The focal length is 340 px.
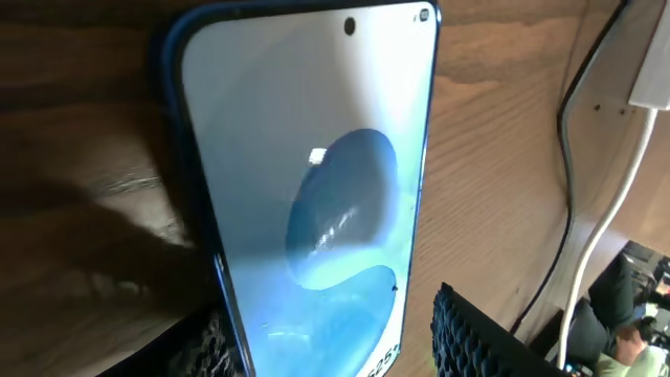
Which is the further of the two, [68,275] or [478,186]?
[478,186]

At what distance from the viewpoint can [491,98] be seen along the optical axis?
13.8cm

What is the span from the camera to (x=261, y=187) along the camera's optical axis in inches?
2.86

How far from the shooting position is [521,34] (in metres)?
0.13

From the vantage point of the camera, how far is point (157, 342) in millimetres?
64

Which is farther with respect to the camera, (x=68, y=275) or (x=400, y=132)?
(x=400, y=132)

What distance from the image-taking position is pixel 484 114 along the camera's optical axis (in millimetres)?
140

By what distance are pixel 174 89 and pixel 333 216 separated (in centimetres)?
4.9

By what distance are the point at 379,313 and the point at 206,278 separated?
0.07m

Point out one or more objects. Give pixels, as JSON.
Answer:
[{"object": "charger cable", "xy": [563, 126]}]

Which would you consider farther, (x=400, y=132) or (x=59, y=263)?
(x=400, y=132)

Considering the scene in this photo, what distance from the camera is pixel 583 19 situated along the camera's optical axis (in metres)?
0.17

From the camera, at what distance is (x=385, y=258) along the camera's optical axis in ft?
0.38

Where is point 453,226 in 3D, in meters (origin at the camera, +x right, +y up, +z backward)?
(0.055, -0.018, -0.161)

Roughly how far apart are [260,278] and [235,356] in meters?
0.03

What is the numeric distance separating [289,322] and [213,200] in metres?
0.05

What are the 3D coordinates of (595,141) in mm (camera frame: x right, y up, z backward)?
(192, 35, -251)

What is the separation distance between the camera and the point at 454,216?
0.16m
